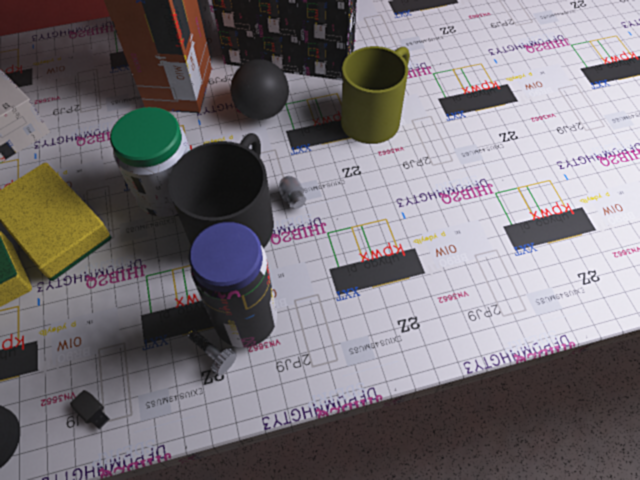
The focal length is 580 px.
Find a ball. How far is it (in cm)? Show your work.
Pixel: (259, 89)
Edges: (259, 59), (259, 119)
Span in pixels = 119 - 59 = 60 px
Real span ~ 6.5 cm
Depth = focal length * real span / span in pixels = 580 * 6.5 / 60 = 62.8 cm
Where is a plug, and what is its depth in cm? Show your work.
Pixel: (292, 191)
Edges: (283, 177), (300, 206)
Span in pixels = sqrt((300 - 283)**2 + (206 - 177)**2) = 34 px
Real span ~ 3.6 cm
Depth = focal length * real span / span in pixels = 580 * 3.6 / 34 = 61.4 cm
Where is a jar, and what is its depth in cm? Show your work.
Pixel: (149, 156)
Edges: (124, 177), (188, 145)
Span in pixels = sqrt((188 - 124)**2 + (177 - 145)**2) = 72 px
Real span ~ 6.9 cm
Depth = focal length * real span / span in pixels = 580 * 6.9 / 72 = 55.6 cm
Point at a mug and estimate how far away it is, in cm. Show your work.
Pixel: (374, 107)
Edges: (373, 143), (376, 46)
Span in pixels = sqrt((376 - 373)**2 + (143 - 46)**2) = 97 px
Real span ~ 10.4 cm
Depth = focal length * real span / span in pixels = 580 * 10.4 / 97 = 62.2 cm
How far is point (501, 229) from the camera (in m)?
0.597
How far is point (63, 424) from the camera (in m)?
0.501
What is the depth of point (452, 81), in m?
0.706
